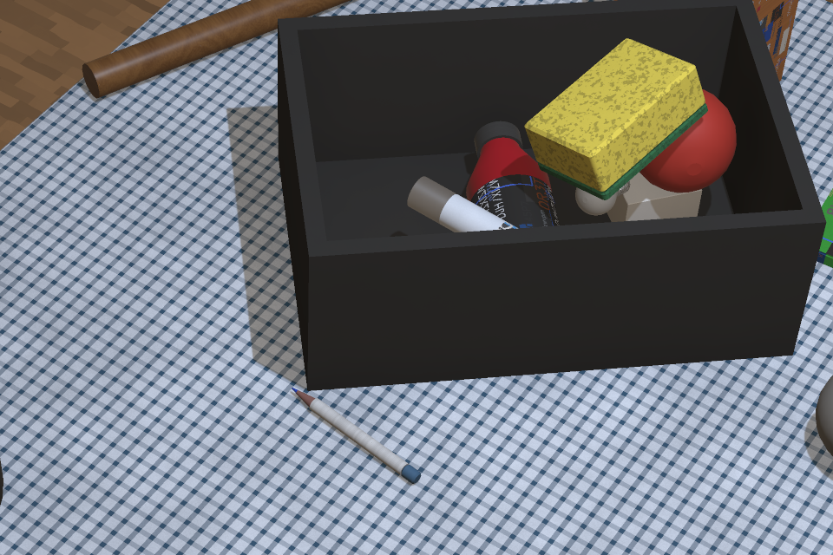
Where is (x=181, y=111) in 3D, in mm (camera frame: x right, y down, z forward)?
(-157, -111, 1554)

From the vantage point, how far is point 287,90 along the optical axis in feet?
4.589

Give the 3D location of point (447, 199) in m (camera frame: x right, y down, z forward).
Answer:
(0.019, -0.047, 1.404)

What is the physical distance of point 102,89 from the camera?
1545 millimetres

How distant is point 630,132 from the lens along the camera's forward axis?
137.0cm

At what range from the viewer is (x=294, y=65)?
141.4cm

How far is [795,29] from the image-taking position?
163.4cm

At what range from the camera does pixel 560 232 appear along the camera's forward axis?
1.330m

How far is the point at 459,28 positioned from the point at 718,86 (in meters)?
0.186

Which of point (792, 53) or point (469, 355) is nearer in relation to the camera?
point (469, 355)

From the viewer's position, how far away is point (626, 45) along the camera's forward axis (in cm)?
142.0

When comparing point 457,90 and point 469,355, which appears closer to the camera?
point 469,355

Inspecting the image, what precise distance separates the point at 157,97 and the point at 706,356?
0.414 meters

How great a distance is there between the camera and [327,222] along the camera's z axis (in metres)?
1.488

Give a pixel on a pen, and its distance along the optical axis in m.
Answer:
(360, 437), 1.367 m

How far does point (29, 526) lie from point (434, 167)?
37.3cm

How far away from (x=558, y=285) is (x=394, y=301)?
9.6 centimetres

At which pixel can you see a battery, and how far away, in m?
[451,208], 1.401 m
